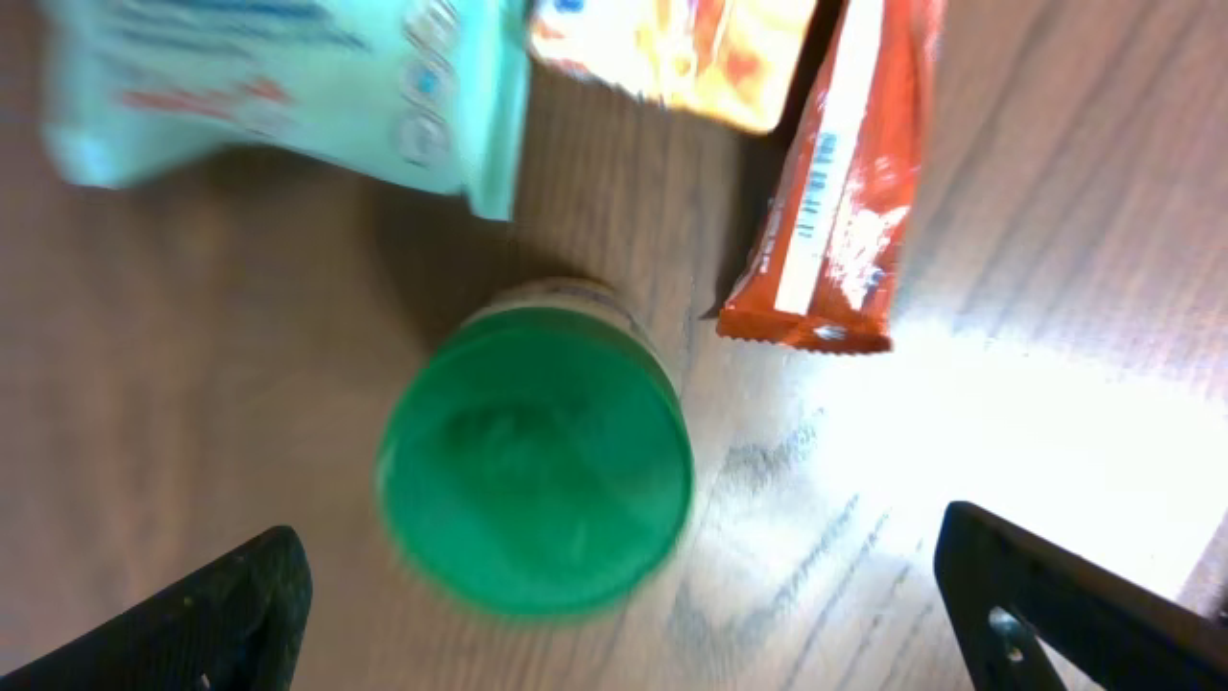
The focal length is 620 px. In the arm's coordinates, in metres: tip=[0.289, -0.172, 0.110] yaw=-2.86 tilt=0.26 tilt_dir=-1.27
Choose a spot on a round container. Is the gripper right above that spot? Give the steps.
Round container: pixel (534, 471)
Where the gripper would land: (609, 479)
Gap right in the image ≈ -0.016 m
Gap up in the image ≈ 0.002 m
Image right, in the arm's axes = (cos(yaw), sin(yaw)) = (cos(-2.86), sin(-2.86)) = (-0.961, -0.278)
Image up, in the arm's axes = (-sin(yaw), cos(yaw)) = (0.278, -0.961)
Move = gap right × image right + gap up × image up = -0.016 × (-0.961, -0.278) + 0.002 × (0.278, -0.961) = (0.016, 0.003) m
Goal = tip + move = (0.289, -0.172) + (0.016, 0.003) = (0.305, -0.169) m
Length of the move = √(0.016² + 0.003²) = 0.016 m
Lined up (within 0.02 m)? 0.016 < 0.02, so yes
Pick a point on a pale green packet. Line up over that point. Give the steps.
Pale green packet: pixel (377, 85)
Where the gripper would land: (609, 479)
Gap right in the image ≈ -0.062 m
Gap up in the image ≈ 0.090 m
Image right, in the arm's axes = (cos(yaw), sin(yaw)) = (cos(-2.86), sin(-2.86)) = (-0.961, -0.278)
Image up, in the arm's axes = (-sin(yaw), cos(yaw)) = (0.278, -0.961)
Move = gap right × image right + gap up × image up = -0.062 × (-0.961, -0.278) + 0.090 × (0.278, -0.961) = (0.085, -0.069) m
Goal = tip + move = (0.289, -0.172) + (0.085, -0.069) = (0.374, -0.241) m
Length of the move = √(0.085² + (-0.069)²) = 0.109 m
Lined up before the move (within 0.02 m)? 0.109 ≥ 0.02, so no
